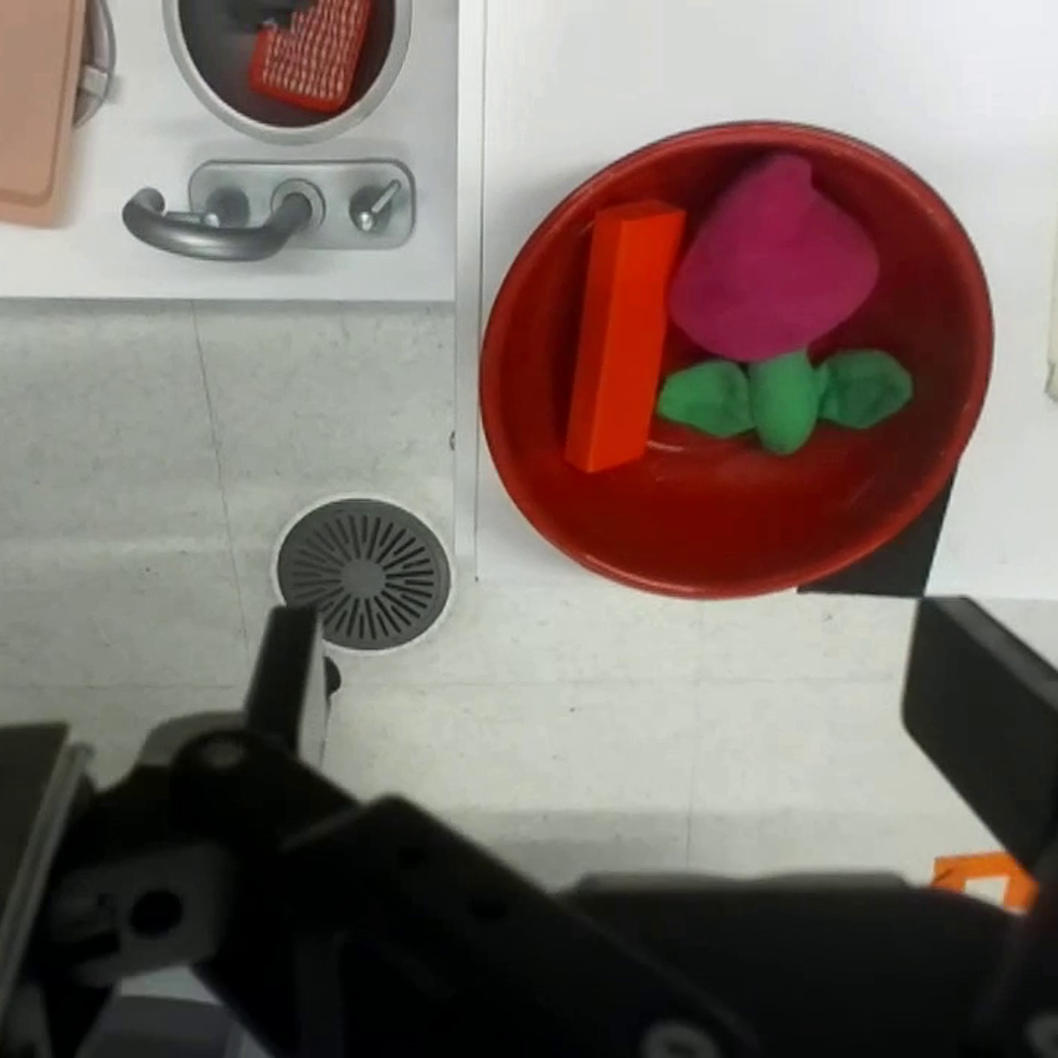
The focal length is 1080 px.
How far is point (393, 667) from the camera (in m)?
1.430
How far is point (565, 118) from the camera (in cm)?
36.6
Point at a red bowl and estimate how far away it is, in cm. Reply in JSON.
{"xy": [717, 519], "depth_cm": 38.7}
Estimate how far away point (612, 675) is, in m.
1.409
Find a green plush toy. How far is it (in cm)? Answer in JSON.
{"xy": [725, 398], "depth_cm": 39.2}
